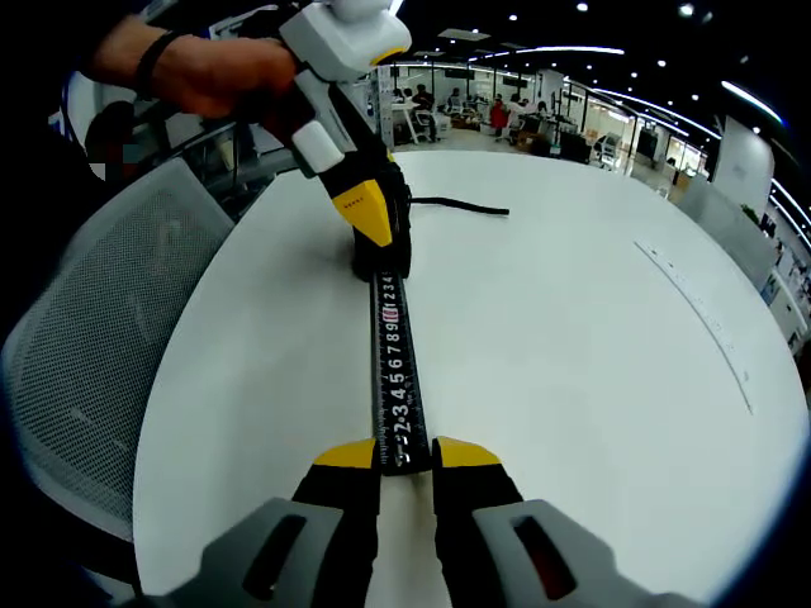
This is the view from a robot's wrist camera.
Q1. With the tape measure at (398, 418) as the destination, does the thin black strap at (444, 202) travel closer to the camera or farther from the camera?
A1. closer

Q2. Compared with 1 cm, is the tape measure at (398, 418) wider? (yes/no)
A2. yes

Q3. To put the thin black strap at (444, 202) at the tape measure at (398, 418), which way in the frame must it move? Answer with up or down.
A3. down

